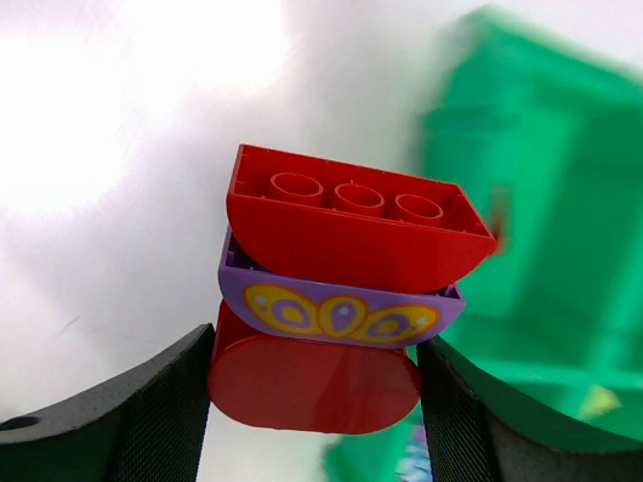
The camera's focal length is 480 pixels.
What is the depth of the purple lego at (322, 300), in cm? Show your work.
Physical size ≈ 5.7 cm
Opposite edges: (218, 275), (443, 329)
Size in pixels = √((443 − 218)² + (329 − 275)²) = 231 px
Depth = focal length × physical size ÷ size in pixels = 480 × 5.7 ÷ 231 = 11.8 cm
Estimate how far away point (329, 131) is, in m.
0.284
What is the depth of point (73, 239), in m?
0.258
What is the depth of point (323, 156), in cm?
28.7
